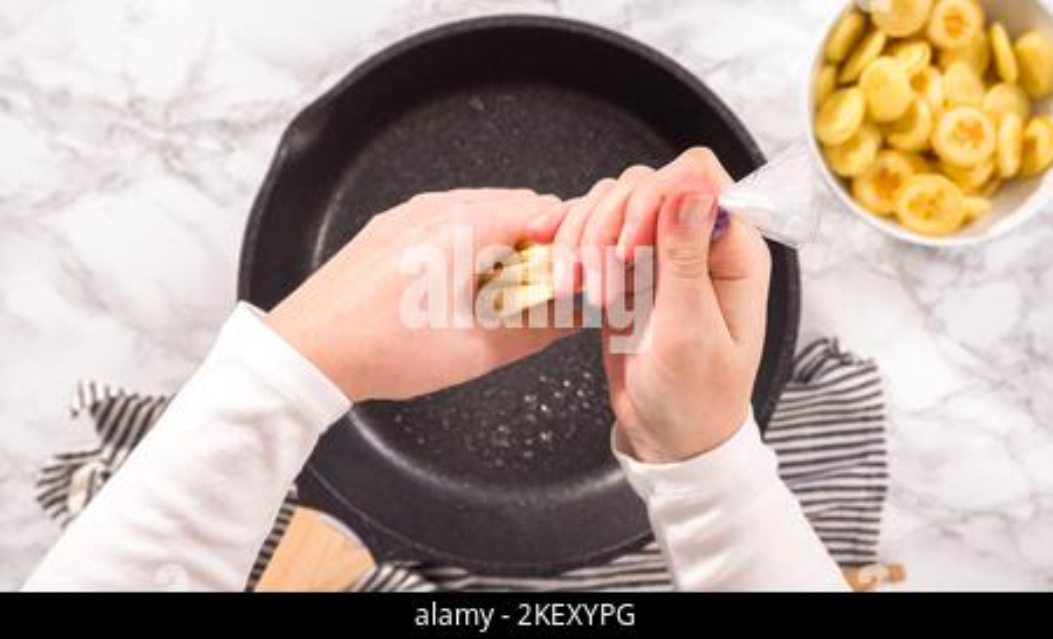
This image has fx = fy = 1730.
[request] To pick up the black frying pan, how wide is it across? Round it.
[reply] Maybe 0.31 m.
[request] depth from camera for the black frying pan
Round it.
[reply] Maybe 0.97 m.
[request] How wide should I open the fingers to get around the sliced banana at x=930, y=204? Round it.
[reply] Just about 0.03 m.
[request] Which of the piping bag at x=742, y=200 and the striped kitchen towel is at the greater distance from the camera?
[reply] I think the striped kitchen towel.
